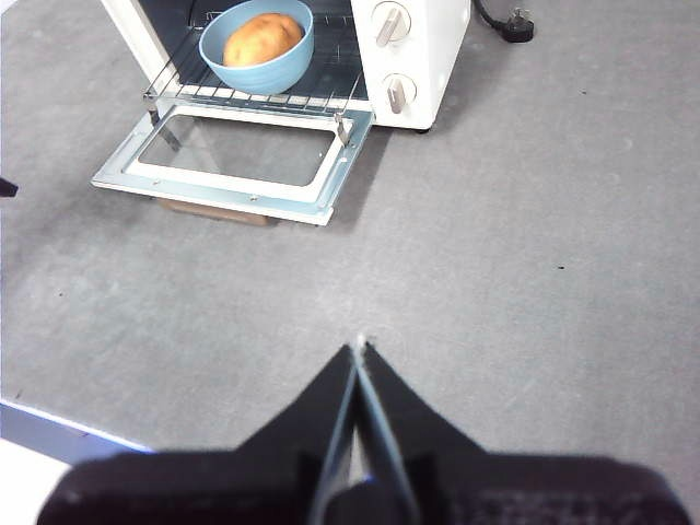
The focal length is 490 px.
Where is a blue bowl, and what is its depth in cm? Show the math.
Location: (271, 77)
Edges: (199, 47), (313, 47)
Apparent size = 313 - 199 = 114 px
Physical size: about 11.5 cm
Depth = focal length * physical size / apparent size = 490 * 11.5 / 114 = 49.4 cm
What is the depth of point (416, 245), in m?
0.498
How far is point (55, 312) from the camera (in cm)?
52.3
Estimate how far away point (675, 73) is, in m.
0.565
